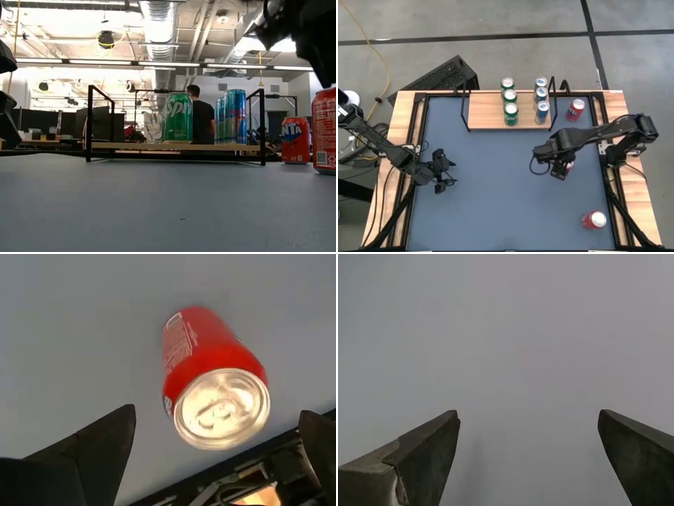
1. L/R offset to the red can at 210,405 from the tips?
4 millimetres left
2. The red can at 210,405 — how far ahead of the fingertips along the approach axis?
8 millimetres
